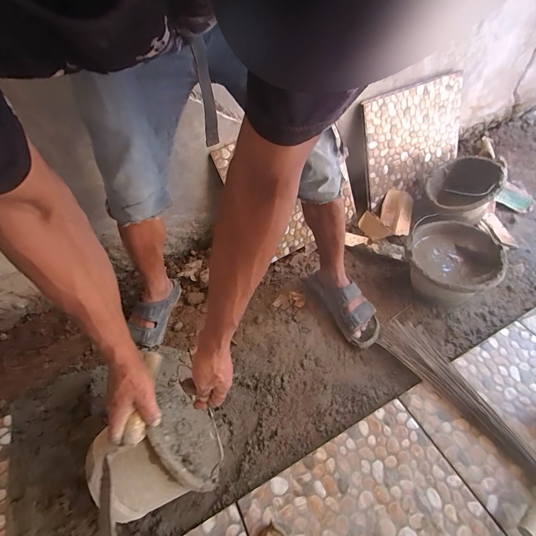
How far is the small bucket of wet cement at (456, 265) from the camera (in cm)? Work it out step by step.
Opposite edges: (408, 261), (507, 261)
True size ~ 28.3 cm
Size in pixels = 507 - 408 = 99 px
Focal length ~ 300 px
Distance from the camera = focal length * true size / size in pixels = 300 * 28.3 / 99 = 85.8 cm
